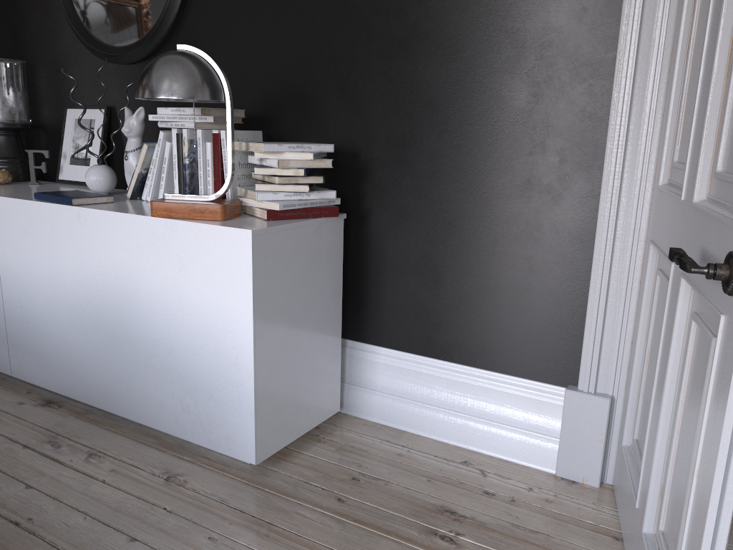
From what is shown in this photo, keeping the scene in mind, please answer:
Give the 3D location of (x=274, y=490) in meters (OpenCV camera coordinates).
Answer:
(-0.31, 0.70, 2.17)

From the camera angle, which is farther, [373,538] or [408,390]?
[408,390]

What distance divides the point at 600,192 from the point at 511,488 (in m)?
1.06

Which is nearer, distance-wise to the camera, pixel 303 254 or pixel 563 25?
pixel 563 25

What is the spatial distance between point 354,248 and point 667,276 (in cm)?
125

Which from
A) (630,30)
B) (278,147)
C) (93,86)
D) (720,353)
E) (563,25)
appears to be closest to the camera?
(720,353)

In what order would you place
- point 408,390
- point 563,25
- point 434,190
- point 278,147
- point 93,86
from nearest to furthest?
1. point 563,25
2. point 278,147
3. point 434,190
4. point 408,390
5. point 93,86

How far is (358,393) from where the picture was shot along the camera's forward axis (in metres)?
2.73

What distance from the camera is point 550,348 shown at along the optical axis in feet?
7.51

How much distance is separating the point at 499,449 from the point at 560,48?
4.75 ft

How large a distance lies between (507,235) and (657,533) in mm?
1088

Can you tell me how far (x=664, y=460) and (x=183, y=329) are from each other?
160cm

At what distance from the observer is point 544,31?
2092 millimetres

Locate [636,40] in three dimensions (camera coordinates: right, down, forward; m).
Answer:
(0.82, -0.75, 1.93)

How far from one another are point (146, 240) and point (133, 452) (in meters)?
0.80

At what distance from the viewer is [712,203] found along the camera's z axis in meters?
1.34

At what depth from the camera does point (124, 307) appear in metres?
2.45

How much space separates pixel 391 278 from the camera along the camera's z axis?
2.57 meters

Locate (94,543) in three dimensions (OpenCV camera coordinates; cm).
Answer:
(-80, 75, 188)

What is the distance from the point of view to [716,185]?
135cm

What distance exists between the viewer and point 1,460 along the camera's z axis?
2316mm

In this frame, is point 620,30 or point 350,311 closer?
point 620,30

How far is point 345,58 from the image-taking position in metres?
2.48
